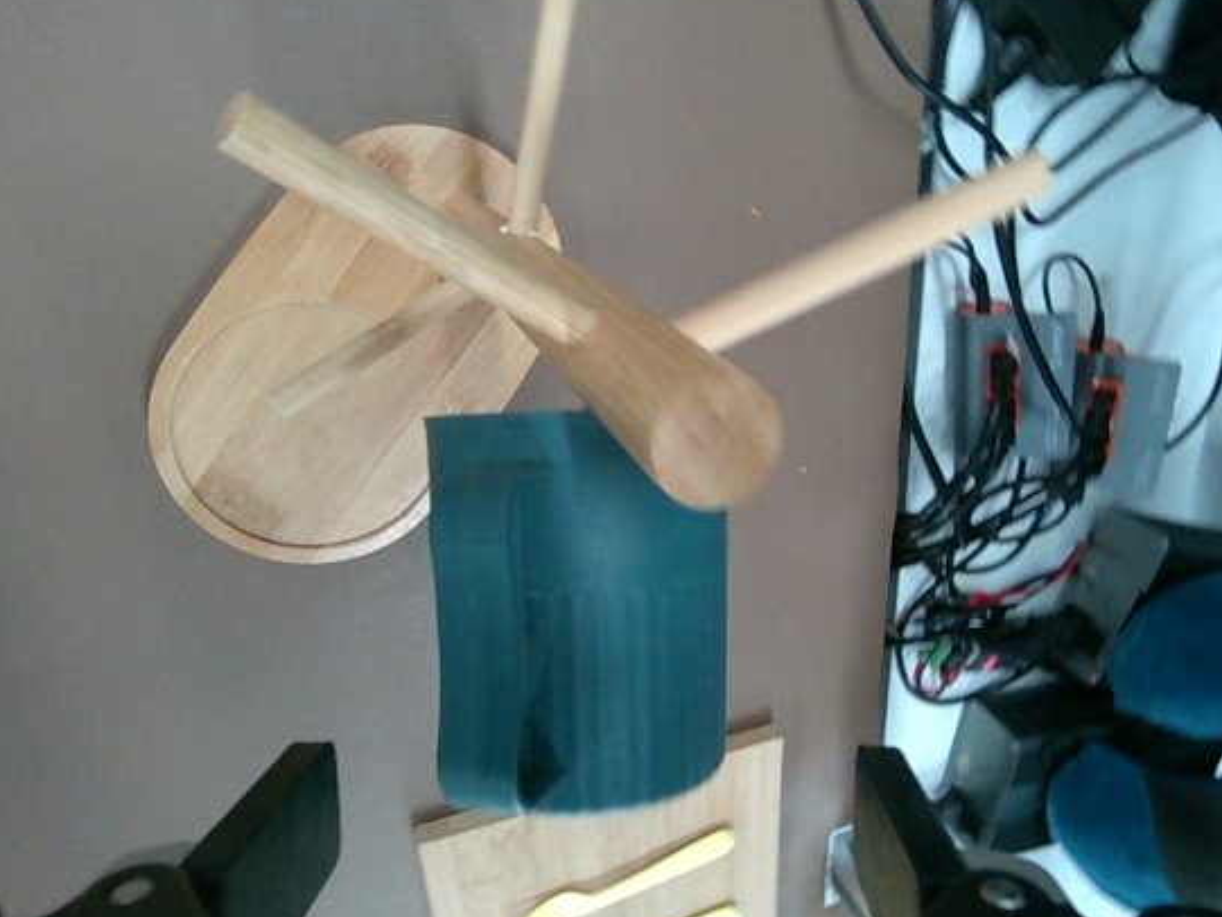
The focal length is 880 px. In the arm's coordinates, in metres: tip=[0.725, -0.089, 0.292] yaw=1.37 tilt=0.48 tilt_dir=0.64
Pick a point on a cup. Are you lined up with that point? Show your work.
Cup: pixel (577, 615)
Where the gripper would land: (538, 672)
Error right in the image: about 0.011 m
Error up in the image: about 0.011 m
Image right, in the arm's axes = (cos(yaw), sin(yaw)) = (cos(1.37), sin(1.37)) = (0.199, 0.980)
Image up, in the arm's axes = (-sin(yaw), cos(yaw)) = (-0.980, 0.199)
Move = error right * image right + error up * image up = 0.011 * (0.199, 0.980) + 0.011 * (-0.980, 0.199) = (-0.009, 0.013) m
Target = tip + move = (0.725, -0.089) + (-0.009, 0.013) = (0.716, -0.076) m
Length of the move = sqrt((-0.009)^2 + 0.013^2) = 0.016 m
Lined up (within 0.02 m)? 0.016 < 0.02, so yes
